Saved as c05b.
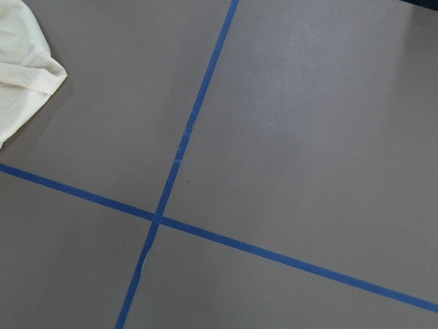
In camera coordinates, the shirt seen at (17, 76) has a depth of 41.3 centimeters.
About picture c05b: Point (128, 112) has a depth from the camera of 42.5 centimeters.
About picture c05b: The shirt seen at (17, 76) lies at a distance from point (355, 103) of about 45.1 centimeters.
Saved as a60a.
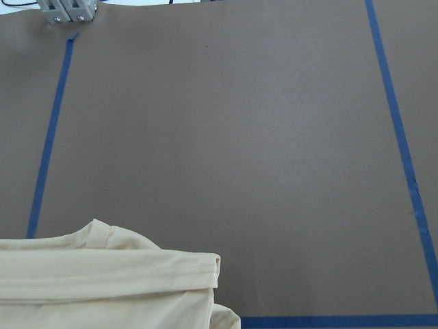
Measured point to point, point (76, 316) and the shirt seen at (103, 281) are 3.7 centimeters apart.
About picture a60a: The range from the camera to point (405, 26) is 40.1 centimeters.
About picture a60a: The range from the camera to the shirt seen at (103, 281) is 30.2 centimeters.
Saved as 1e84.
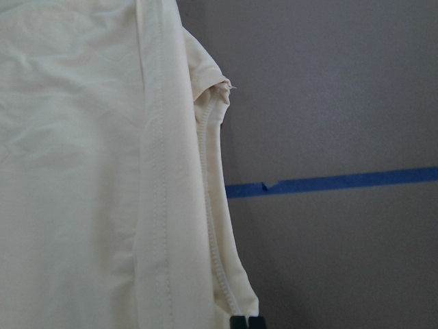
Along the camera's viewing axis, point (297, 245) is 22.0 centimeters out.
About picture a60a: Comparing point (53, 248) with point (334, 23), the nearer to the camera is point (53, 248).
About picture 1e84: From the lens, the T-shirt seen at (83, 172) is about 25.2 centimeters away.
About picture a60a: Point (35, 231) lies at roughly 33.0 centimeters from the camera.
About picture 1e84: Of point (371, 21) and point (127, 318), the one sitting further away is point (371, 21).
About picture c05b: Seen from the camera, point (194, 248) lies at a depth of 39.7 centimeters.
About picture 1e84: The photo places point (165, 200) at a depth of 20.9 centimeters.
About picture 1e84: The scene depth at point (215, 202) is 22.6 centimeters.
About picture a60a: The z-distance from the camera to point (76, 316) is 29.0 centimeters.
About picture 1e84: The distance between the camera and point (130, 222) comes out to 23.5 centimeters.
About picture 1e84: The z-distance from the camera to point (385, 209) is 22.2 centimeters.
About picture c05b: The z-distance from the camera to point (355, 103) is 43.1 centimeters.
